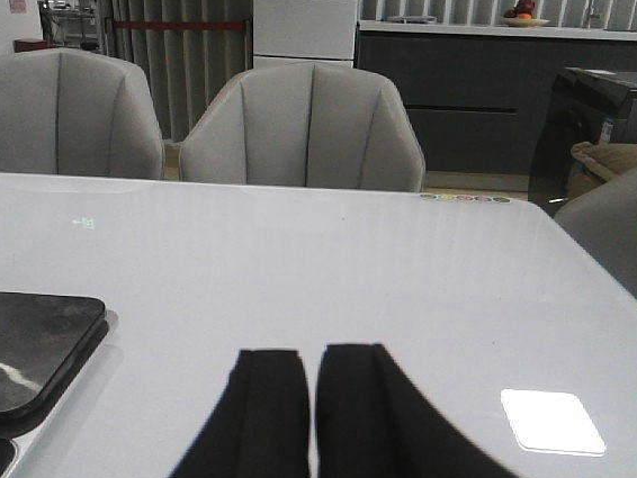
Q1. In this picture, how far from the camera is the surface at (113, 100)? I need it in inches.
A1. 44.0in

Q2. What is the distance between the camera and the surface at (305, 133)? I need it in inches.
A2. 46.0in

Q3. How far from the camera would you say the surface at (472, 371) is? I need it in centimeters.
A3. 45.6cm

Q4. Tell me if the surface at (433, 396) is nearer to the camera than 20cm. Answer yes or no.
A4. no

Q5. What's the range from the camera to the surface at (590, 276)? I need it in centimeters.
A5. 63.1cm

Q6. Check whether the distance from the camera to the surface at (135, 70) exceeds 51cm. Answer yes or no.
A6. yes

